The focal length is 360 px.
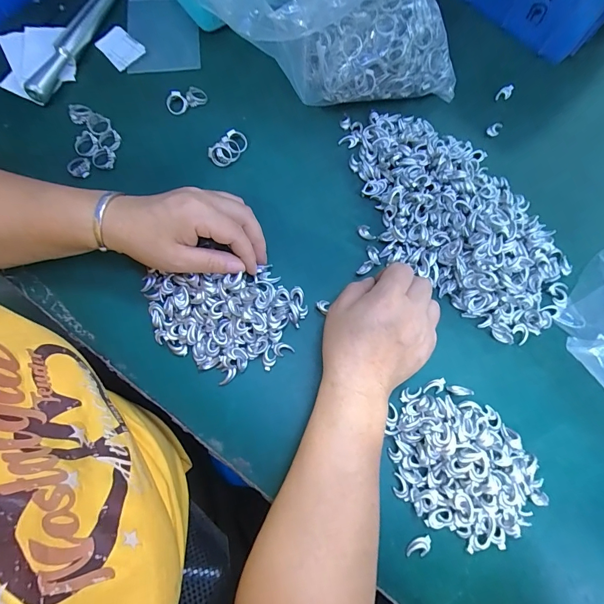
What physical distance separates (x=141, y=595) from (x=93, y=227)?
0.254 metres

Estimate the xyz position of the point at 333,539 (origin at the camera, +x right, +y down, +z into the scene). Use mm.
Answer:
(20, 150, 230)

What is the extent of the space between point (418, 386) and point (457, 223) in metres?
0.157

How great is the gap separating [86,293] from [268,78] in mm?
301

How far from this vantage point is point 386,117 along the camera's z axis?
1.276 feet

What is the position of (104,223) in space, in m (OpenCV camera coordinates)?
(-0.158, -0.063, 0.291)

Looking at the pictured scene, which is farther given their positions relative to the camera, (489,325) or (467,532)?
(489,325)

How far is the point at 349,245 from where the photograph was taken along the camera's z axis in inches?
14.18

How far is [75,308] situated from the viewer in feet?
1.110

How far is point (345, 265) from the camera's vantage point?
1.157ft

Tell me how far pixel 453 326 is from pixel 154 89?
428mm

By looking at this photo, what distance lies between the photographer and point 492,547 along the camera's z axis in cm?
28.3

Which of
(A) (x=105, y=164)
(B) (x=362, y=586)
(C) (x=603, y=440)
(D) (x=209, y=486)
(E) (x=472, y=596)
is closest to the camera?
(B) (x=362, y=586)

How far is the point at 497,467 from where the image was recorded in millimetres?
278

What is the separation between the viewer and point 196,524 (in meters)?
0.334

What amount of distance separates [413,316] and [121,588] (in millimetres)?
244

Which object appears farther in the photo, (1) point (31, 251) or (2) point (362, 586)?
(1) point (31, 251)

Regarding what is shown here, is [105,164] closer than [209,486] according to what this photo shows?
Yes

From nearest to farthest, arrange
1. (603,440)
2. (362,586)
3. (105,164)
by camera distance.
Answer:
(362,586)
(603,440)
(105,164)

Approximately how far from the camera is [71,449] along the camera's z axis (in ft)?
0.711

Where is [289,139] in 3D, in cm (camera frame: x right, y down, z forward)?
(-1.4, -18.0, 40.4)

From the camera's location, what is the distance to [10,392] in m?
0.212

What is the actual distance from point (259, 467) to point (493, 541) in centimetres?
19.0
